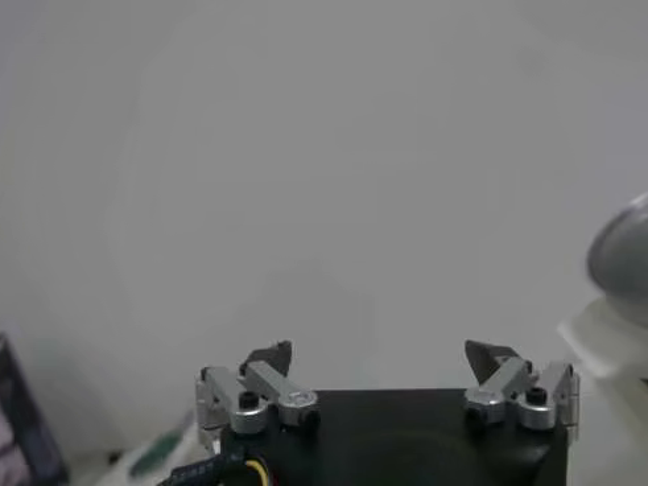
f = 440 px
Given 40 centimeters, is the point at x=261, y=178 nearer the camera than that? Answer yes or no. No
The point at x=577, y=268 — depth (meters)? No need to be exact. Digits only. 0.56
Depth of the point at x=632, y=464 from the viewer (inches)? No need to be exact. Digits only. 15
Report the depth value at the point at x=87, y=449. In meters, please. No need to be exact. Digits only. 0.78
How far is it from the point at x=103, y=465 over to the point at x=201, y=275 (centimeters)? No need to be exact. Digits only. 32
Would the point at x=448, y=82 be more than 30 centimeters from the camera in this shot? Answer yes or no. Yes
